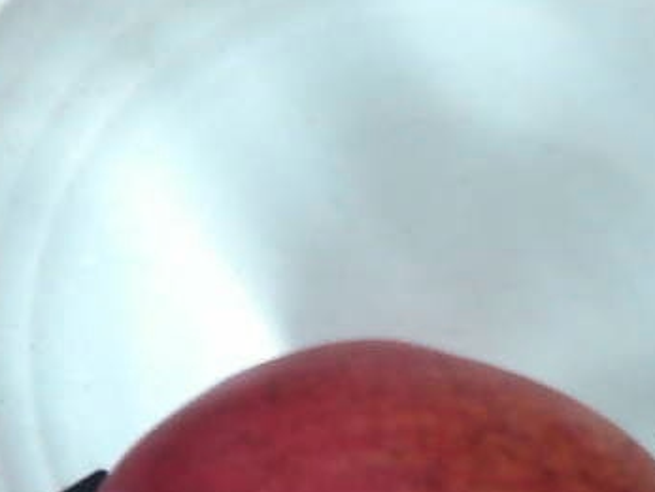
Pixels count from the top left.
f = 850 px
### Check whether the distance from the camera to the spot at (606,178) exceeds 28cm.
No

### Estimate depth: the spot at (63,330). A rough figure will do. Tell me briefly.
About 16cm from the camera.

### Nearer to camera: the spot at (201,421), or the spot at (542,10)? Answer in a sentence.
The nearer one is the spot at (201,421).

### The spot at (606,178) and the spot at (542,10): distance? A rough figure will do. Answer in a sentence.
The distance is about 3cm.

